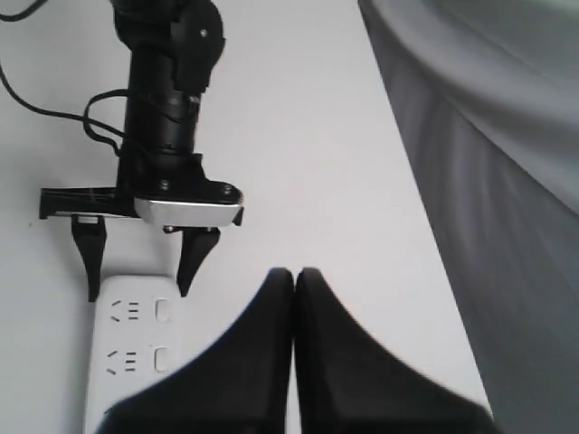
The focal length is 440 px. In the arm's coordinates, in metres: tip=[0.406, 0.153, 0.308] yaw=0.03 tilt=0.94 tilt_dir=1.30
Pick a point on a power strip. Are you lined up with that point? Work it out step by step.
Power strip: at (136, 336)
Where the gripper would land, going straight down: (134, 415)
Error right in the picture ~ -0.012 m
Error up in the picture ~ 0.057 m
Picture right, in the arm's axes = (cos(yaw), sin(yaw)) = (cos(0.03), sin(0.03)) = (1.000, 0.030)
Picture up, in the arm's axes = (-sin(yaw), cos(yaw)) = (-0.030, 1.000)
Move = error right * picture right + error up * picture up = -0.012 * (1.000, 0.030) + 0.057 * (-0.030, 1.000) = (-0.014, 0.057) m
Goal = tip + move = (0.406, 0.153) + (-0.014, 0.057) = (0.392, 0.210) m
Distance to move = sqrt((-0.014)**2 + 0.057**2) = 0.059 m
Lined up (within 0.02 m)? 0.059 >= 0.02, so no
